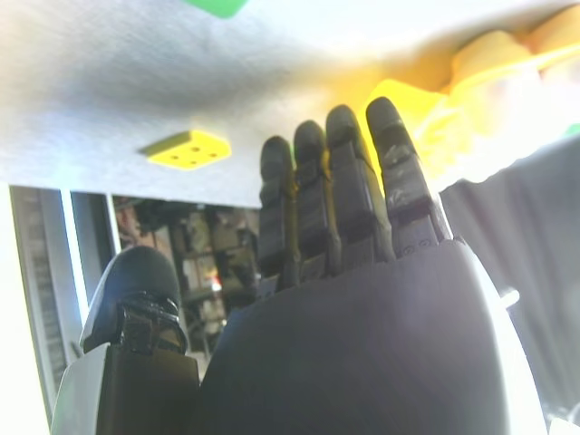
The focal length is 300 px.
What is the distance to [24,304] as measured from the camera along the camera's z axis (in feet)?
0.93

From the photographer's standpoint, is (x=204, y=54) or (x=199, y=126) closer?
(x=204, y=54)

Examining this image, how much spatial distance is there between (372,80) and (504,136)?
0.08 meters

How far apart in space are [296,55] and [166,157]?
107 mm

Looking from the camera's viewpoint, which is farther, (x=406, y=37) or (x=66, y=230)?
(x=66, y=230)

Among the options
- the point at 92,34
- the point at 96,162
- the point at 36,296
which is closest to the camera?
the point at 92,34

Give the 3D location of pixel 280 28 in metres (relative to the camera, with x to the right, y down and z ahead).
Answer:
(-0.011, -0.078, 0.115)

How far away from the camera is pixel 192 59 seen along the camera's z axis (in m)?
0.12

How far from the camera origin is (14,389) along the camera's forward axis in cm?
26.0

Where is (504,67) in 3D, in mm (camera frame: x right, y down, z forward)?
(91, -77, 137)

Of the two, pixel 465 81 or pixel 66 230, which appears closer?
pixel 465 81

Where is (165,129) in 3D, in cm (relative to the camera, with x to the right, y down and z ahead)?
(-8.1, -5.8, 16.7)

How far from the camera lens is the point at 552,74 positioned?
14.3 centimetres

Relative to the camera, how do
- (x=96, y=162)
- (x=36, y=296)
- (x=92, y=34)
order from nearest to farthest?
(x=92, y=34)
(x=96, y=162)
(x=36, y=296)

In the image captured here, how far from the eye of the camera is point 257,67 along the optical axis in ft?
0.44

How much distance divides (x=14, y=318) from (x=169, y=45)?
32.0 centimetres

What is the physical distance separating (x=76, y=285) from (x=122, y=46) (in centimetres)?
30.2

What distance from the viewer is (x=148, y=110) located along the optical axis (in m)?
0.15

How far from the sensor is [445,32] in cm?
14.0

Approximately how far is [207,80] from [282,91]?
0.04m

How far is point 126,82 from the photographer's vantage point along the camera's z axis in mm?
124

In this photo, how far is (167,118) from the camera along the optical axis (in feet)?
0.52

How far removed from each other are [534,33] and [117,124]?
0.22 metres
